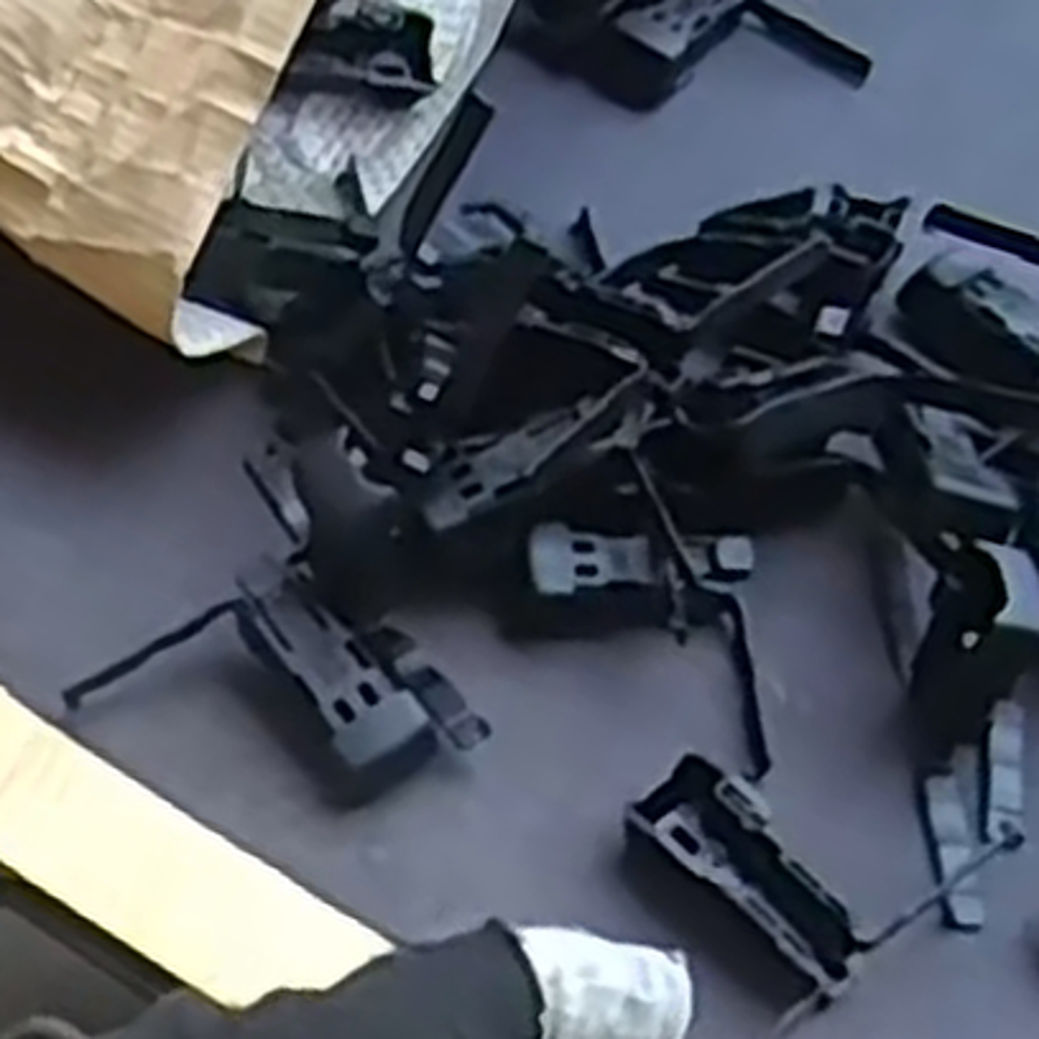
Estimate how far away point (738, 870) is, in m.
0.330
